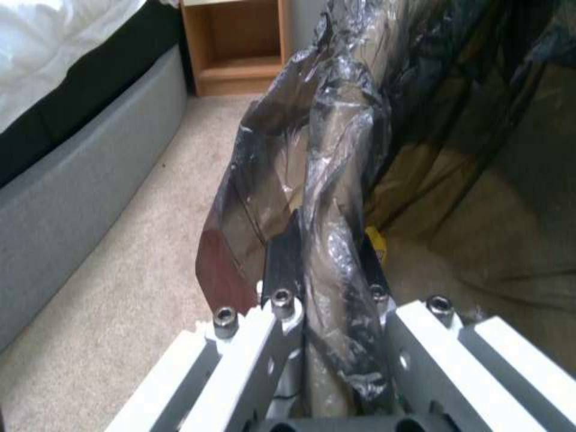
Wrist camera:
What is the depth value of point (30,165) (mm)? Roughly is fine.
Approximately 566 millimeters.
Is point (72,285) nearer the camera than point (23,219), or is it the reverse?
It looks like point (23,219) is nearer.
Checking: how far is point (138,237) from my camera right now (mm)? Roughly is fine.
Depth: 704 millimeters.
the depth at point (262,57) (mm)? Roughly is fine.
Its depth is about 1327 millimeters.
Give the 3D distance separating point (72,285) and point (62,275). Give it in mm. Roughly is fine.
Around 25 millimeters, point to point.
